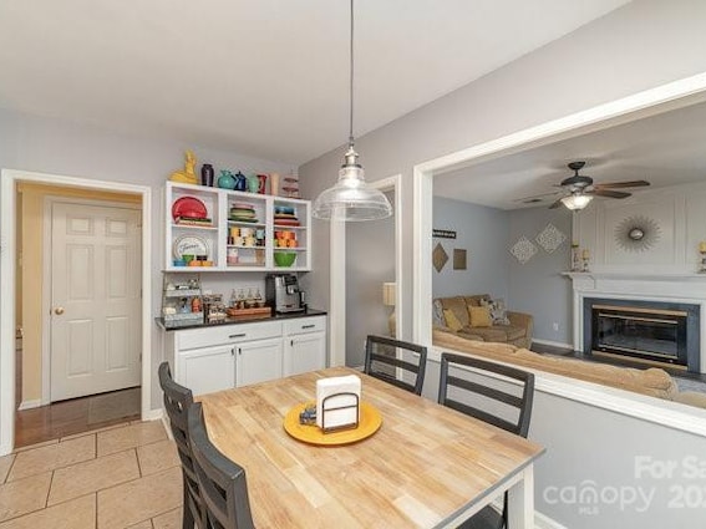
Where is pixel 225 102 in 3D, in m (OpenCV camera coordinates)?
(-0.91, -1.16, 2.48)

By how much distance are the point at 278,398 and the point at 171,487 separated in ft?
4.05

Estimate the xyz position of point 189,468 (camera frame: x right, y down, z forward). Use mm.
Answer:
(-554, 697, 1182)

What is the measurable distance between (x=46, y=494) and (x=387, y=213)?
8.67 feet

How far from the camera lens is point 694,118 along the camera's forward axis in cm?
244

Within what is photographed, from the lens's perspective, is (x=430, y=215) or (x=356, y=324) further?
(x=356, y=324)

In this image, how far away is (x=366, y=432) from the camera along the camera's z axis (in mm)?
1262

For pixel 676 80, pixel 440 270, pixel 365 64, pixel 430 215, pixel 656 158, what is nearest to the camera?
pixel 676 80

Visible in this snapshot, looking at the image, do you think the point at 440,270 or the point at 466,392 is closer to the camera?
the point at 466,392

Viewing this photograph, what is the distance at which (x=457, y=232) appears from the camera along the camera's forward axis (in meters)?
5.60

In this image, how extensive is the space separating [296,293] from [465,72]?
99.6 inches

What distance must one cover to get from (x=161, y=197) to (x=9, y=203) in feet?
3.21

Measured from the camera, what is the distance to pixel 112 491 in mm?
2148

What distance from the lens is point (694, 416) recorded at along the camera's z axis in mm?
1297

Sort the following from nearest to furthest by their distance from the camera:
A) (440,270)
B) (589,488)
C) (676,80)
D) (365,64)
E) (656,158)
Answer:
1. (676,80)
2. (589,488)
3. (365,64)
4. (656,158)
5. (440,270)

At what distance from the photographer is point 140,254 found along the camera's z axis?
12.7 ft

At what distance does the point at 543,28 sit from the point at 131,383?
4748 millimetres

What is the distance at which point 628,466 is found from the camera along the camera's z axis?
4.83ft

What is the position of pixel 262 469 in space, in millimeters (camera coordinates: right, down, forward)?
(-279, 635, 1062)

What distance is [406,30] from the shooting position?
1.69 meters

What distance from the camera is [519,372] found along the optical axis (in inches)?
56.5

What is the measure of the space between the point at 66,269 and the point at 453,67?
3981 millimetres

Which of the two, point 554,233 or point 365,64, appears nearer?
point 365,64
